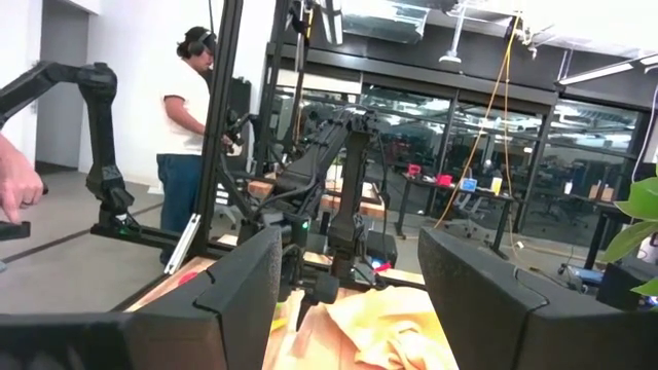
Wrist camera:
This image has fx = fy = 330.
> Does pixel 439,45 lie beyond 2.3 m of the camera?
Yes
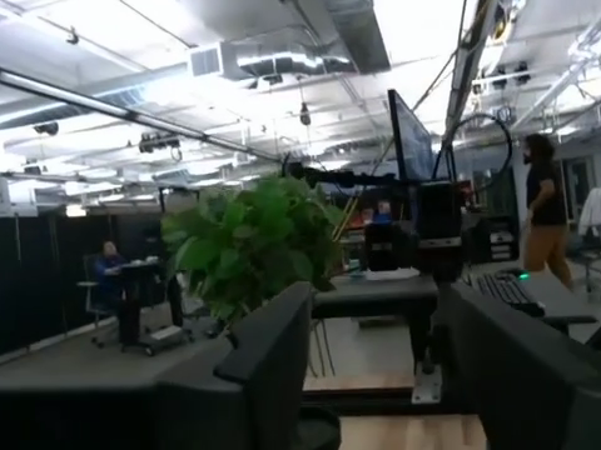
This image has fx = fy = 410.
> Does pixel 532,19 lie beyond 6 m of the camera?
No
